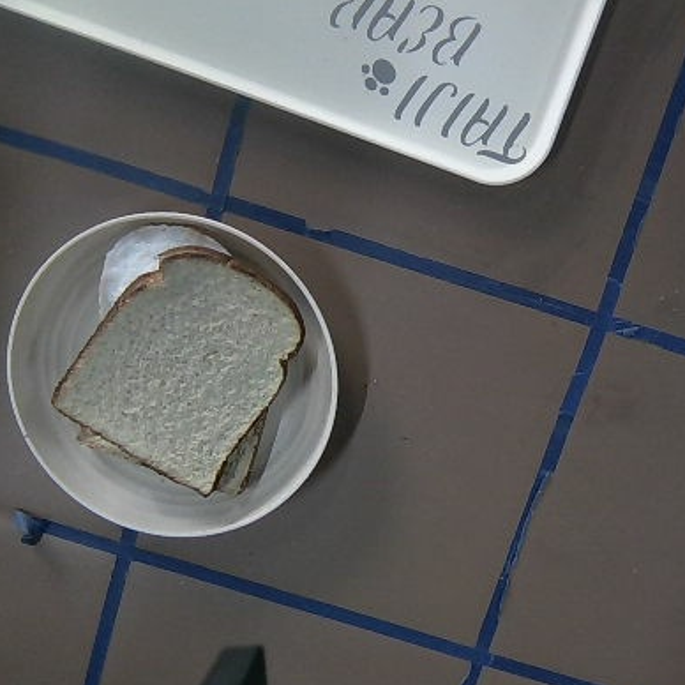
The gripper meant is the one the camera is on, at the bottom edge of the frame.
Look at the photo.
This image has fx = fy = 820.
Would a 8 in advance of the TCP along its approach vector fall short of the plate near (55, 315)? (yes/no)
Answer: Yes.
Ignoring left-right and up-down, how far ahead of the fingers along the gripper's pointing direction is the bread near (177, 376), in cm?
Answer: 31.9 cm.
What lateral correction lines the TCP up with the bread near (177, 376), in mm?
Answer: Left 172 mm.
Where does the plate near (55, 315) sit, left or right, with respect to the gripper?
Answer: Left.
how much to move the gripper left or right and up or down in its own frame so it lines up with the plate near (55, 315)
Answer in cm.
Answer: Left 25.5 cm / up 5.6 cm.
